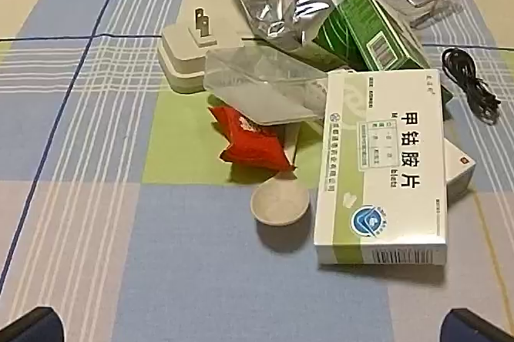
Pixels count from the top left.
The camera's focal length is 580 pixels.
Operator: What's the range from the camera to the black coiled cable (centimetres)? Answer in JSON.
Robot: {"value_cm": 44.9}
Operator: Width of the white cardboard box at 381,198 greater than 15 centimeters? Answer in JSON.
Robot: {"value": false}
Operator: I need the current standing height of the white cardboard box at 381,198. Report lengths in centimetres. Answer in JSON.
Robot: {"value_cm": 6.0}
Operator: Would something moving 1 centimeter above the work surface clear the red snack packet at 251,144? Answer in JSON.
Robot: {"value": false}
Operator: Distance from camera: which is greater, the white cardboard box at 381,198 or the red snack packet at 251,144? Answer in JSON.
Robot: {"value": "red snack packet"}
